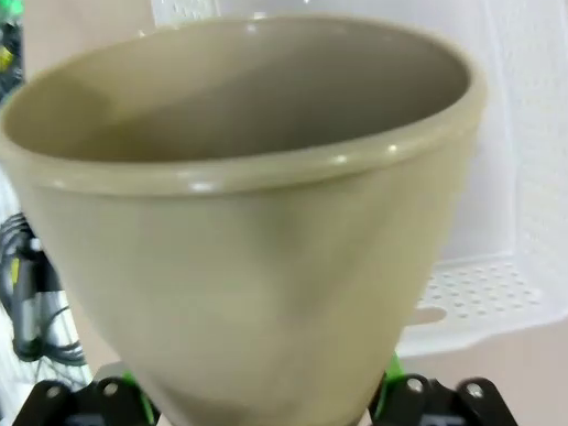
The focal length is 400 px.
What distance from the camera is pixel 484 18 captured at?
0.770 ft

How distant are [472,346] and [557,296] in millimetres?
97

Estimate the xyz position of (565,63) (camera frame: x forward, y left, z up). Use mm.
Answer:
(228, -208, 108)

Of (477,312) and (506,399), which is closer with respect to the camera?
(477,312)

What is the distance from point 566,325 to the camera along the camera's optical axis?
257 millimetres

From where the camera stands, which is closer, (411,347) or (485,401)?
(485,401)

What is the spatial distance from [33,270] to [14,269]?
0.111 ft

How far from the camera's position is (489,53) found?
239 millimetres

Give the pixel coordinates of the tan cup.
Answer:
(249, 237)

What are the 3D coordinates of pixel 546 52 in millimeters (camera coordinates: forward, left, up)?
(230, -192, 114)

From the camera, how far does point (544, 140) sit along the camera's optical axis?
241mm

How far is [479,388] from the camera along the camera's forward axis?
91 mm

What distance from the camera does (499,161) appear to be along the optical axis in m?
0.25

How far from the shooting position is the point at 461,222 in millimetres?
261

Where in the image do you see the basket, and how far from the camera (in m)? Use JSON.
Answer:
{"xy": [523, 148], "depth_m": 0.245}

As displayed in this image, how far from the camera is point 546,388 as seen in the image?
267 mm

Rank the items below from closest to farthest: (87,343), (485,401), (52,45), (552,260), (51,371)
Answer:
(485,401)
(552,260)
(52,45)
(87,343)
(51,371)

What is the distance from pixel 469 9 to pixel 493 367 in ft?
0.88

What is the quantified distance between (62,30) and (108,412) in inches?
13.04
